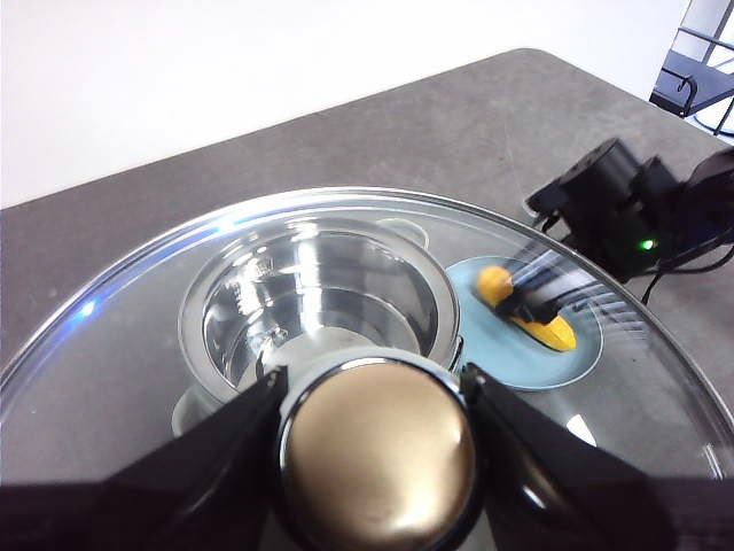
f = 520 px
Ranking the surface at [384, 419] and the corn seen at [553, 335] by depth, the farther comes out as the corn seen at [553, 335].
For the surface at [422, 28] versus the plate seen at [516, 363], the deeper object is the surface at [422, 28].
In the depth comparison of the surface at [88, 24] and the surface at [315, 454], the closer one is the surface at [315, 454].
